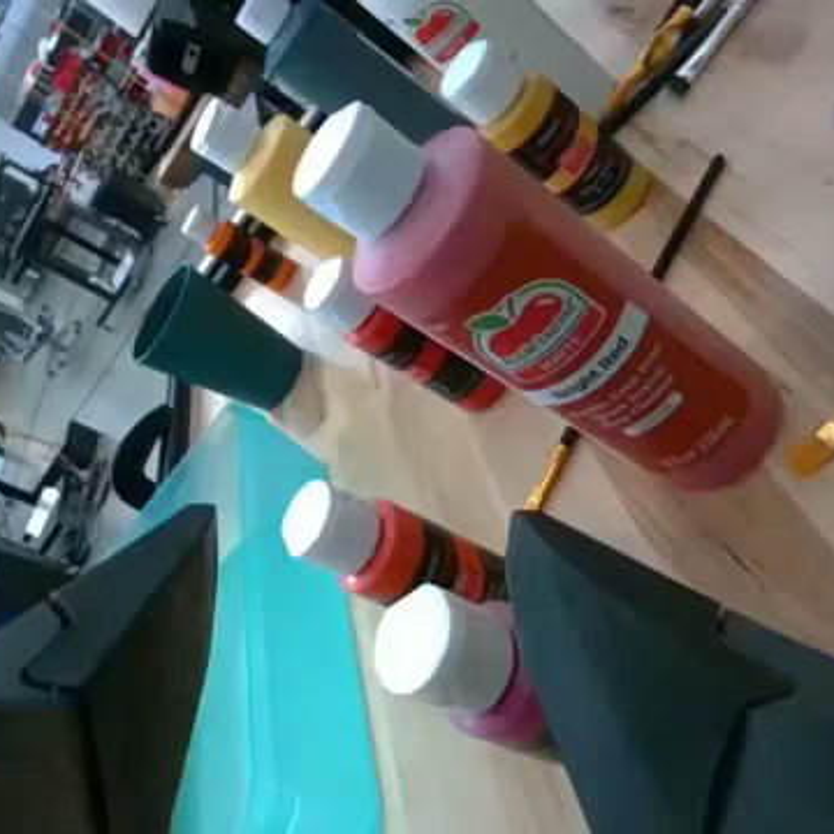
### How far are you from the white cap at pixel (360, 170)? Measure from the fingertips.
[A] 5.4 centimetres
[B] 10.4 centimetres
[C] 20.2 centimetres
B

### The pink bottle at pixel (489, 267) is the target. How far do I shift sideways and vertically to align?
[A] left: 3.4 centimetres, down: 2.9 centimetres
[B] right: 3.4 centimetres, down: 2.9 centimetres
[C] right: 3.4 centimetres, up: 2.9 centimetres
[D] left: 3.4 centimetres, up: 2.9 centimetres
C

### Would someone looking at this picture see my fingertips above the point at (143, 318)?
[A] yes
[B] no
B

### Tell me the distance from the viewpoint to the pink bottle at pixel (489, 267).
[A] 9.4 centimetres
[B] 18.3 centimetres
B

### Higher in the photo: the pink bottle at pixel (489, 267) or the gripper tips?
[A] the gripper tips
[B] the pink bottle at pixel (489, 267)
B

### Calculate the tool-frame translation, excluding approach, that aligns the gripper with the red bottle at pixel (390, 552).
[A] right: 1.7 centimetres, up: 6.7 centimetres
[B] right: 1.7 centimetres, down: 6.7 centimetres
B

